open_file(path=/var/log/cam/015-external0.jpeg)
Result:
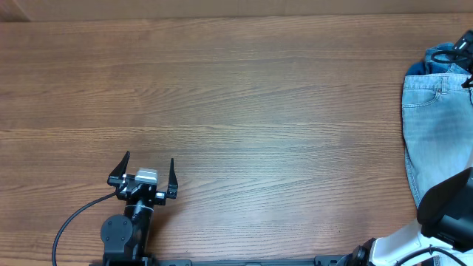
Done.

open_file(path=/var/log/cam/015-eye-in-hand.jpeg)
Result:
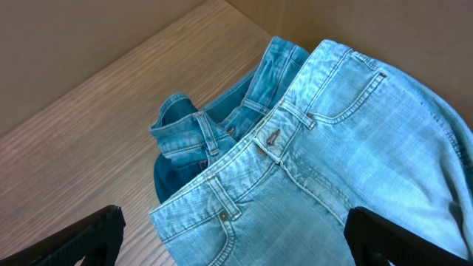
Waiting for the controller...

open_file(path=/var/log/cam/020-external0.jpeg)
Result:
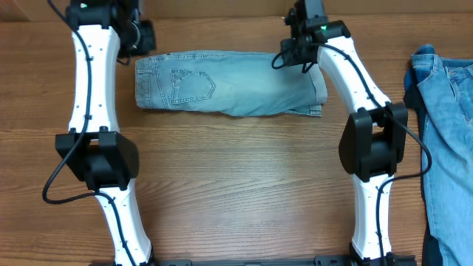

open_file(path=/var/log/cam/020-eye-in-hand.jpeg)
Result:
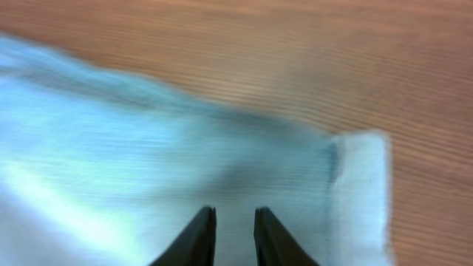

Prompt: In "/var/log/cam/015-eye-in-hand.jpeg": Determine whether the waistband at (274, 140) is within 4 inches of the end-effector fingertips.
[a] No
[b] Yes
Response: a

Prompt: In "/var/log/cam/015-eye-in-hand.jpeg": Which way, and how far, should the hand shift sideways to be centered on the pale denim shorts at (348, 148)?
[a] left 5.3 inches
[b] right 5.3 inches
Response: b

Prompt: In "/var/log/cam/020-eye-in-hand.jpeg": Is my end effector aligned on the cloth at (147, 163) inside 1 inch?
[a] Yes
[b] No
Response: b

